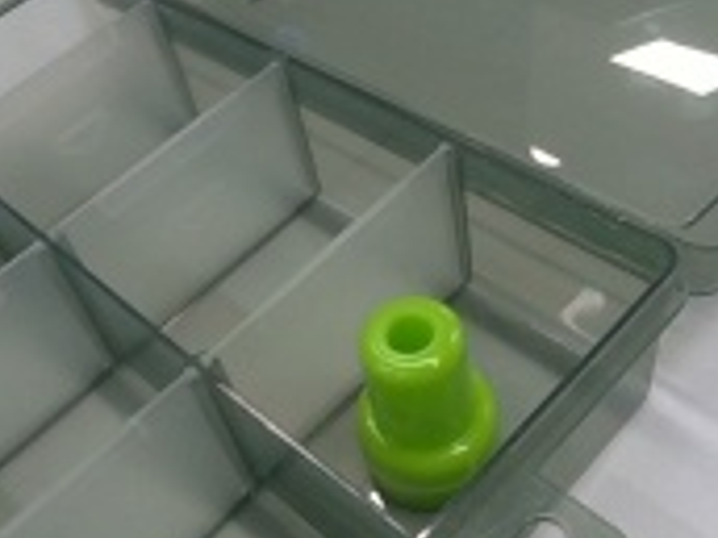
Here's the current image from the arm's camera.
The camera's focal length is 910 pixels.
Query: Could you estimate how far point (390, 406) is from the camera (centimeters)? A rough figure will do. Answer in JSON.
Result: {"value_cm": 15}
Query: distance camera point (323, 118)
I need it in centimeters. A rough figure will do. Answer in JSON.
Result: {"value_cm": 21}
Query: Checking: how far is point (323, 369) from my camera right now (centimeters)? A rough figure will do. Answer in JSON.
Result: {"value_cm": 17}
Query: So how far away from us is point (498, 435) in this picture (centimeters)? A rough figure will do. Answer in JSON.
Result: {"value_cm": 17}
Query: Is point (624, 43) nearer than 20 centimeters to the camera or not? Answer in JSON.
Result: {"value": false}
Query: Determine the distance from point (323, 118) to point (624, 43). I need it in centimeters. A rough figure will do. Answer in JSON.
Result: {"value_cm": 9}
